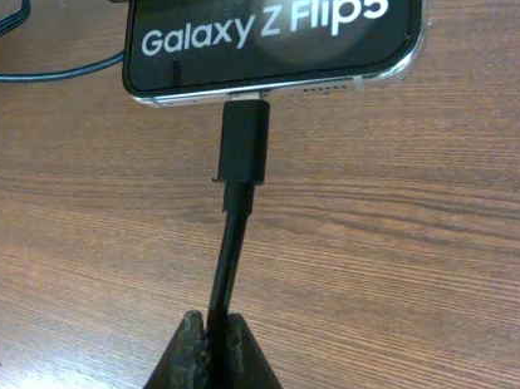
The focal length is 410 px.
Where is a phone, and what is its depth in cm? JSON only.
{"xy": [250, 28], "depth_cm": 8.2}
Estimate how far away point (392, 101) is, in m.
0.290
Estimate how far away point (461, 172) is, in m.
0.253
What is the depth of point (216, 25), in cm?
8.6
